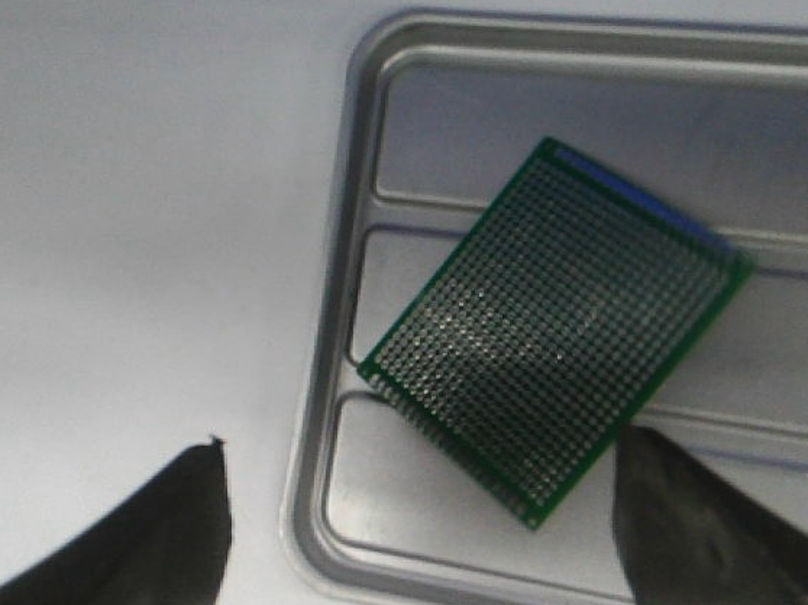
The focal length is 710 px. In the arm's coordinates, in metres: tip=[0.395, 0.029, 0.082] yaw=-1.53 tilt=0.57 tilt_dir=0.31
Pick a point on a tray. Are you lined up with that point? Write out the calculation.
Tray: at (746, 126)
Where the gripper would land: (463, 467)
Error right in the picture: about 0.073 m
Error up in the picture: about 0.079 m
Picture right, in the arm's axes = (cos(yaw), sin(yaw)) = (cos(-1.53), sin(-1.53)) = (0.041, -0.999)
Picture up, in the arm's axes = (-sin(yaw), cos(yaw)) = (0.999, 0.041)
Move = error right * picture right + error up * picture up = 0.073 * (0.041, -0.999) + 0.079 * (0.999, 0.041) = (0.082, -0.070) m
Goal = tip + move = (0.395, 0.029) + (0.082, -0.070) = (0.477, -0.041) m
Length of the move = sqrt(0.082^2 + (-0.070)^2) = 0.108 m
Lined up (within 0.02 m)? 0.108 >= 0.02, so no
